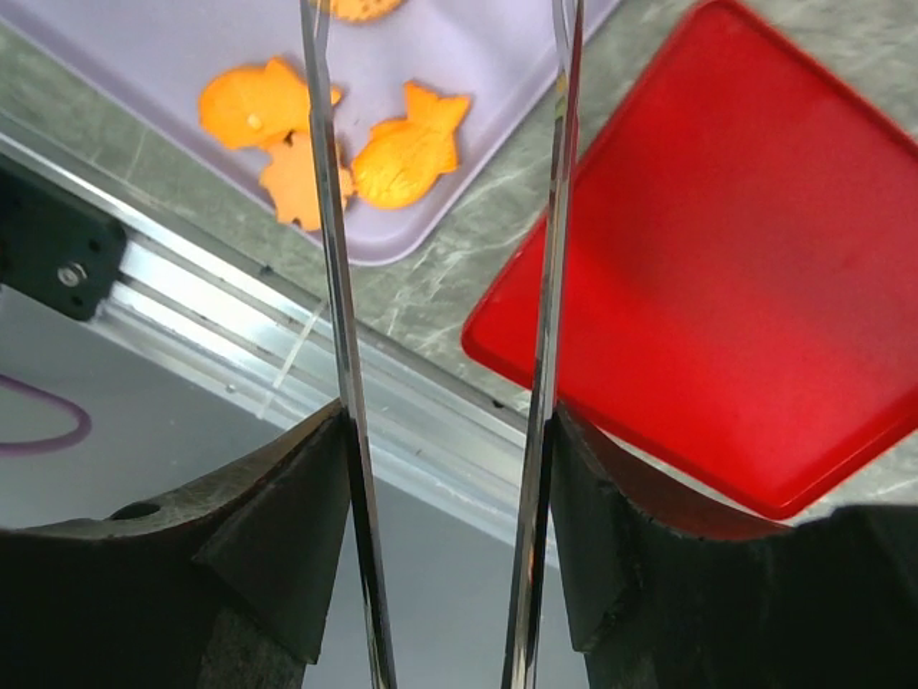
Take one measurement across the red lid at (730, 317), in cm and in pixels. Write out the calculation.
Actual size ≈ 20.4 cm
Edges: (639, 445), (877, 113)
Apparent size = √((877 − 639)² + (445 − 113)²) = 408 px
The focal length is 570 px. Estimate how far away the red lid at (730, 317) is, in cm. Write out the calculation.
Depth = focal length × actual size / apparent size = 570 × 20.4 / 408 = 28.5 cm
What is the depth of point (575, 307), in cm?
30.0
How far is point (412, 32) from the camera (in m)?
0.23
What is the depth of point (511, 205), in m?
0.28
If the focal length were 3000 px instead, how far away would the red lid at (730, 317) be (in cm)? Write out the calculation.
Depth = focal length × actual size / apparent size = 3000 × 20.4 / 408 = 150.0 cm
